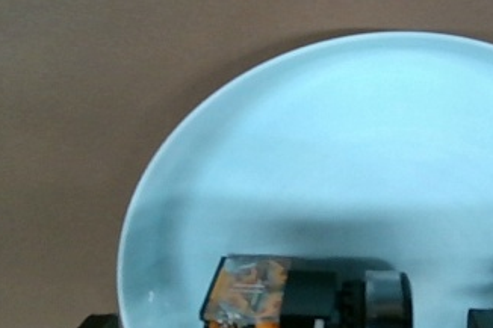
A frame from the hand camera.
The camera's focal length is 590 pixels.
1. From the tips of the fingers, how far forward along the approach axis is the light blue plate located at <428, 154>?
3.7 centimeters.
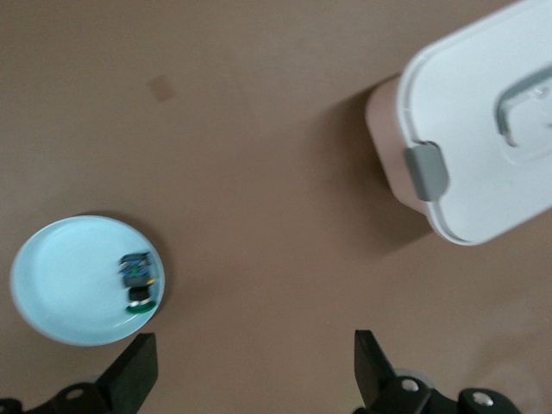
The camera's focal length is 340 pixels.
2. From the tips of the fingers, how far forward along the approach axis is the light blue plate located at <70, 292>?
28.8 centimeters.
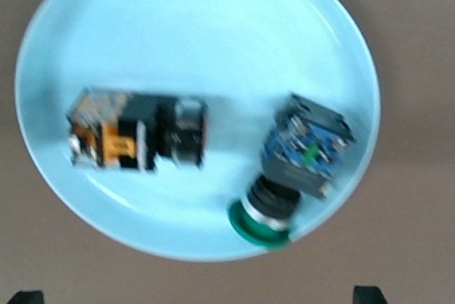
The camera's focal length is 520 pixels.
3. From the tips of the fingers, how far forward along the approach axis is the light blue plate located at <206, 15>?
10.4 centimeters.
